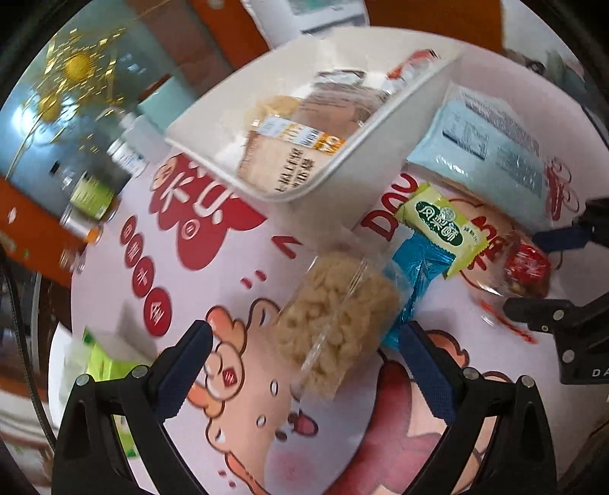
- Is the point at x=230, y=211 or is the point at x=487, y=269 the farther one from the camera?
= point at x=230, y=211
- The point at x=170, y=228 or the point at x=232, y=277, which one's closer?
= point at x=232, y=277
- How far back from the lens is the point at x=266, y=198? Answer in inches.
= 4.5
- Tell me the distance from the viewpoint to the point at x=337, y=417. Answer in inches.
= 5.3
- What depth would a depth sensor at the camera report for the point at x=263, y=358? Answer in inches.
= 6.7
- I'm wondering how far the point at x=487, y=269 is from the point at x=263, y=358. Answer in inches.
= 7.4
